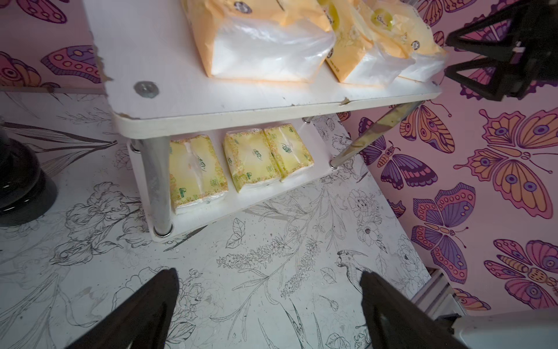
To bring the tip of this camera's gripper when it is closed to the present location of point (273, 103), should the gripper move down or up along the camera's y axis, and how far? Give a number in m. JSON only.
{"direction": "up", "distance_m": 0.098}

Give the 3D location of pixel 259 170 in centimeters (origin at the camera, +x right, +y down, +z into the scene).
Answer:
(-2.4, -0.1, 41.3)

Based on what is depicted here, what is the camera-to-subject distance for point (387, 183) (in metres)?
0.739

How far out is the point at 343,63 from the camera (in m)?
0.197

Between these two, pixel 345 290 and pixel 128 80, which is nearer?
pixel 128 80

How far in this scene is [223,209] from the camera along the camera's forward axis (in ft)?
1.262

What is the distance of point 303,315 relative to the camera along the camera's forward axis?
0.415 metres

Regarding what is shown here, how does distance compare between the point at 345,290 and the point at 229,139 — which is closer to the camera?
the point at 229,139

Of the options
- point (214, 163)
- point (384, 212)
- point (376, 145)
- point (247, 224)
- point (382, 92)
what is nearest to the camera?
point (382, 92)

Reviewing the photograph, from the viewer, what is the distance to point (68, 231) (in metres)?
0.331

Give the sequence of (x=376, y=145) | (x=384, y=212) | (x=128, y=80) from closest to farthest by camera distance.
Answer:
1. (x=128, y=80)
2. (x=384, y=212)
3. (x=376, y=145)

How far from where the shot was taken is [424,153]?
627 millimetres

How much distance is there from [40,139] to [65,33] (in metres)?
0.201

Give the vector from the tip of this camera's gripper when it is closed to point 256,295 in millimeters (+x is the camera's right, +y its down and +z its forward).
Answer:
(-29, 185, 302)

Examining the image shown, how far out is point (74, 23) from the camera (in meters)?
0.378

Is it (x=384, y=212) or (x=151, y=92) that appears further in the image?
(x=384, y=212)

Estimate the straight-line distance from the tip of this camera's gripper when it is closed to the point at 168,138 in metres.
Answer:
0.109

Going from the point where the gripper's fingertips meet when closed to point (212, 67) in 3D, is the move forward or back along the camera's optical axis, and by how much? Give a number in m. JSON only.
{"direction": "forward", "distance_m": 0.031}

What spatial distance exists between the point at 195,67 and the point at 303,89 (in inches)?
3.52

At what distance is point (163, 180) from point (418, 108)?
2.452 feet

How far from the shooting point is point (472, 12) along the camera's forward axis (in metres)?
0.502

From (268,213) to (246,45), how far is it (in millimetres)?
409

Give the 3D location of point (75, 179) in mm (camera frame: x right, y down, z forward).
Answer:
(-367, 15, 368)

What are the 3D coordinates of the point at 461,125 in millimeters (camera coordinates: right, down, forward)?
(535, -120, 545)

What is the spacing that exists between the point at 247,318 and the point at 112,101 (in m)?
0.407

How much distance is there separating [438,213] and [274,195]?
55.8 cm

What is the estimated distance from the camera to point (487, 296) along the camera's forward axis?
1.823 ft
